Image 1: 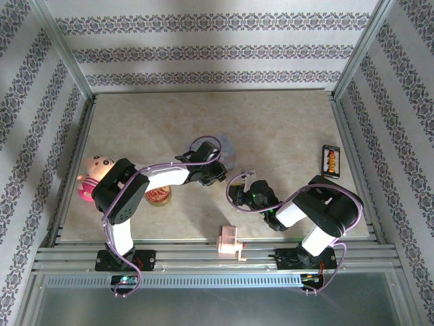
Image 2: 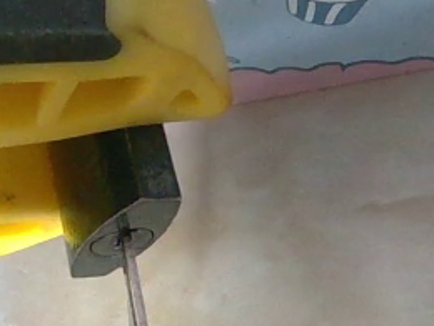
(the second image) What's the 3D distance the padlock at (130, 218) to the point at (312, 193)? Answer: Approximately 5 cm.
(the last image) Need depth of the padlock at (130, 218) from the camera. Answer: Approximately 10 cm.
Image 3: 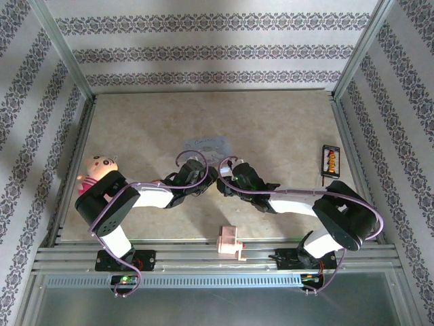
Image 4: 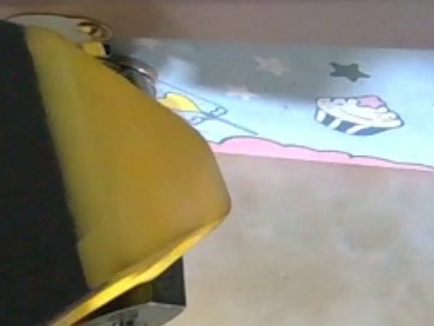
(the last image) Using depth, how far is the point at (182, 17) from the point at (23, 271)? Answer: Approximately 5 cm.
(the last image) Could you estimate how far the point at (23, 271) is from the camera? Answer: Approximately 7 cm.
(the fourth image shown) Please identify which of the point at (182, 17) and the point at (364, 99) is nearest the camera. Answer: The point at (182, 17).
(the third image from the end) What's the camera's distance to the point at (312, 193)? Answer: Approximately 14 cm.
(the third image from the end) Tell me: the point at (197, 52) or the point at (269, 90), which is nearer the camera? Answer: The point at (197, 52).
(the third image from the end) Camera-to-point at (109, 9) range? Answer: Approximately 8 cm.
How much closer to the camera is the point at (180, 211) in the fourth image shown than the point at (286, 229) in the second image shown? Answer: 4 cm.
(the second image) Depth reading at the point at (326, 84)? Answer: Approximately 14 cm.
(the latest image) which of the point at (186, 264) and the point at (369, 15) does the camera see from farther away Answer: The point at (186, 264).
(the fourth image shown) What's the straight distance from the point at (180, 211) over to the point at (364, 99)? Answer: Approximately 4 cm.
